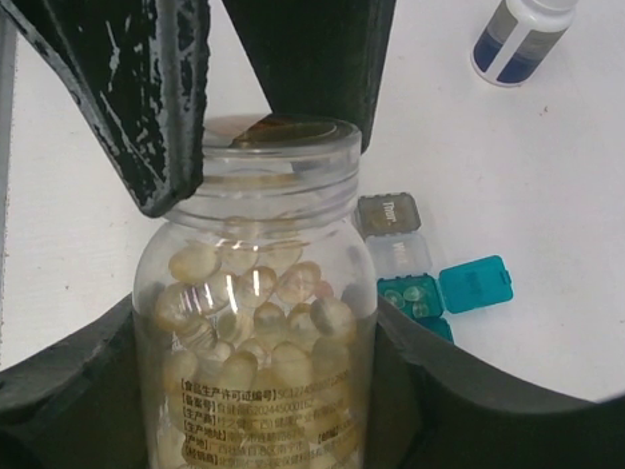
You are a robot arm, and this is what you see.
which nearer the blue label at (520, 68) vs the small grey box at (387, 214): small grey box
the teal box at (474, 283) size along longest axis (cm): 4
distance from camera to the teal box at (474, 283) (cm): 31
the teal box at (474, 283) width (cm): 3
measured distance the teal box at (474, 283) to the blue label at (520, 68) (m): 0.19
